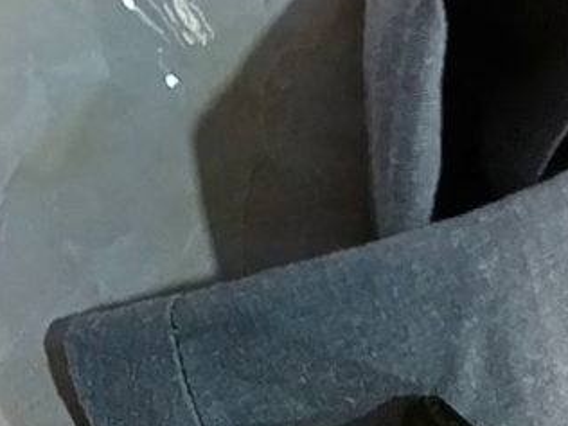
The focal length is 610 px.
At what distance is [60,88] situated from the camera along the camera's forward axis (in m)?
0.128

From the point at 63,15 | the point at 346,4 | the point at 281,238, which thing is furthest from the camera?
the point at 346,4

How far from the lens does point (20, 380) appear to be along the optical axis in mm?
116

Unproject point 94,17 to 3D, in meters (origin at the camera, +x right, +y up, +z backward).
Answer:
(-0.044, 0.046, -0.134)

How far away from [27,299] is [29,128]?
3.7cm

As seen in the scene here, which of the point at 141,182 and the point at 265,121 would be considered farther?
the point at 265,121

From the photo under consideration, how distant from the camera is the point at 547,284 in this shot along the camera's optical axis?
4.06 inches

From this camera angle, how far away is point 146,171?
138 mm

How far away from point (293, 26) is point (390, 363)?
104 millimetres

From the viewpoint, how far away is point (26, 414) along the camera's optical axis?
11.6 centimetres

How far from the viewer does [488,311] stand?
103 mm

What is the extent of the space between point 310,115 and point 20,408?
0.107 metres

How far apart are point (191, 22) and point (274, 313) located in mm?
81

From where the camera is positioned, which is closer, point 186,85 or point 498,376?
point 498,376

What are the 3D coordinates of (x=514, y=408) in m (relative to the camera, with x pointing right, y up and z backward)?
(0.043, -0.036, -0.104)

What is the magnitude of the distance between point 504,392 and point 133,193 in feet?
0.291

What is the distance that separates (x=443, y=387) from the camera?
0.105m

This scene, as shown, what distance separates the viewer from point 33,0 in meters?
0.125

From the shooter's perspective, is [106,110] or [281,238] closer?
[106,110]

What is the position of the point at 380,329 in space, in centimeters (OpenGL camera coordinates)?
(1.7, -2.0, -10.5)

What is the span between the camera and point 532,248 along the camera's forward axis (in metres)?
0.103

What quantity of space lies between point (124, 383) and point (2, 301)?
0.099 ft

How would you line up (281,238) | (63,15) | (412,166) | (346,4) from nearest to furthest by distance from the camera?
1. (412,166)
2. (63,15)
3. (281,238)
4. (346,4)
